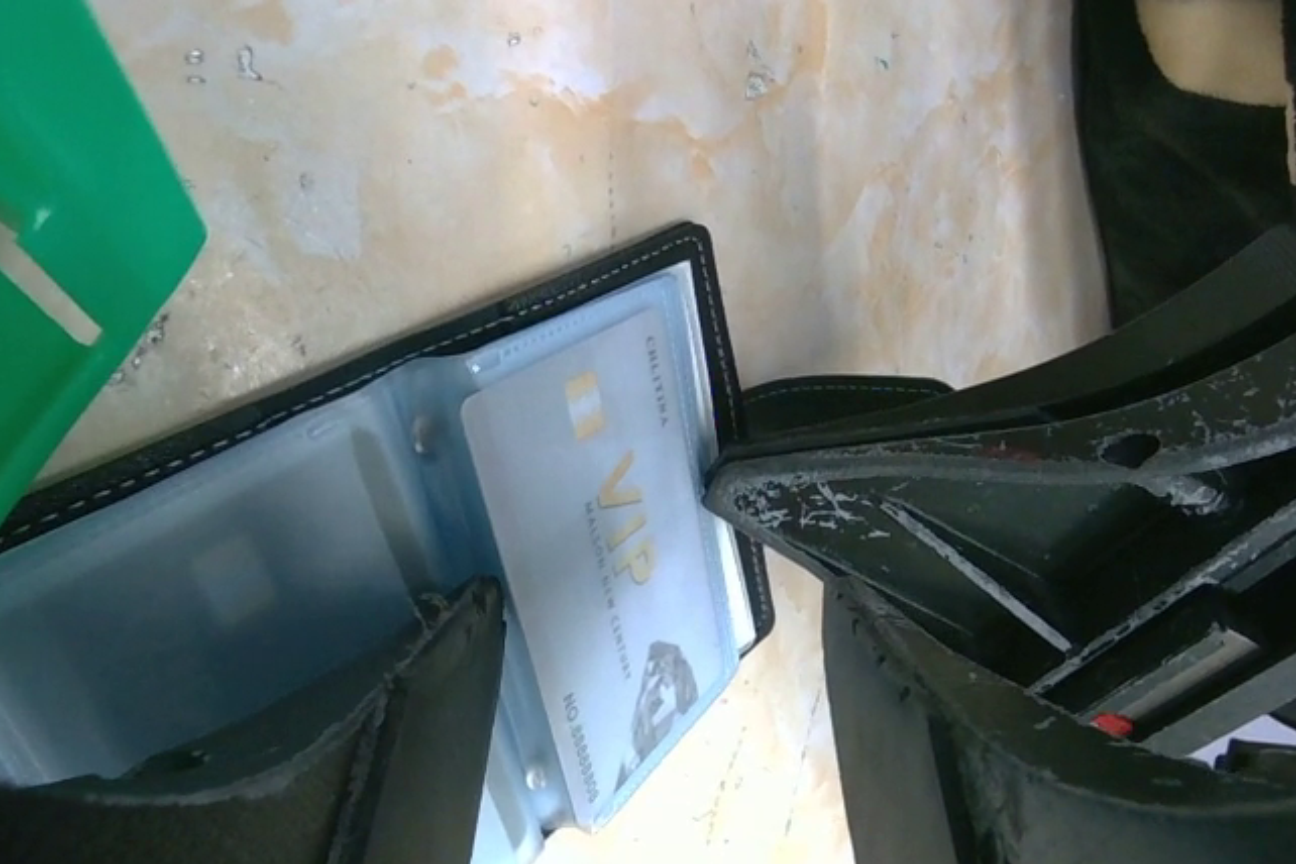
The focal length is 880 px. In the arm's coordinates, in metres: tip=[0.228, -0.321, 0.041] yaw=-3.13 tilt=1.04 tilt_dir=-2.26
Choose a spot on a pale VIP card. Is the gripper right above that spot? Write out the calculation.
Pale VIP card: at (578, 435)
Where the gripper would land: (595, 581)
Offset right in the picture ≈ -0.004 m
Offset up in the picture ≈ 0.027 m
Picture right, in the arm's axes = (cos(yaw), sin(yaw)) = (cos(-3.13), sin(-3.13)) = (-1.000, -0.012)
Picture up, in the arm's axes = (-sin(yaw), cos(yaw)) = (0.012, -1.000)
Move = offset right × picture right + offset up × picture up = -0.004 × (-1.000, -0.012) + 0.027 × (0.012, -1.000) = (0.004, -0.027) m
Target = tip + move = (0.228, -0.321) + (0.004, -0.027) = (0.232, -0.348) m
Length of the move = √(0.004² + (-0.027)²) = 0.027 m
Lined up (within 0.02 m)? 0.027 ≥ 0.02, so no
